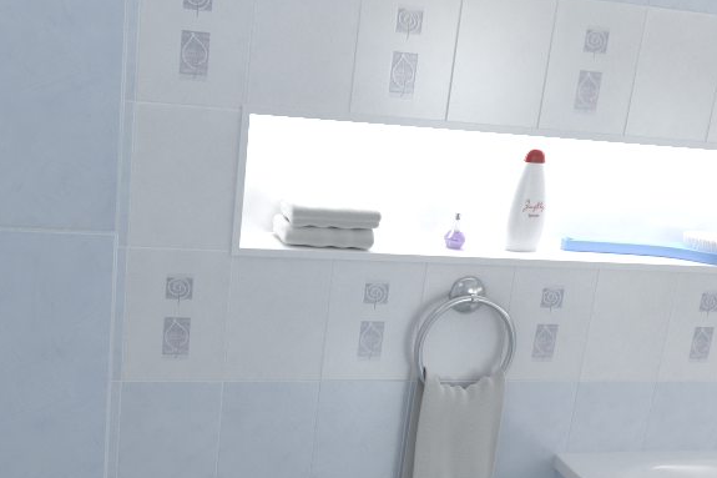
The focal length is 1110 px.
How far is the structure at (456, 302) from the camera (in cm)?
290.9
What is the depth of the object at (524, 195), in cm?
298.1
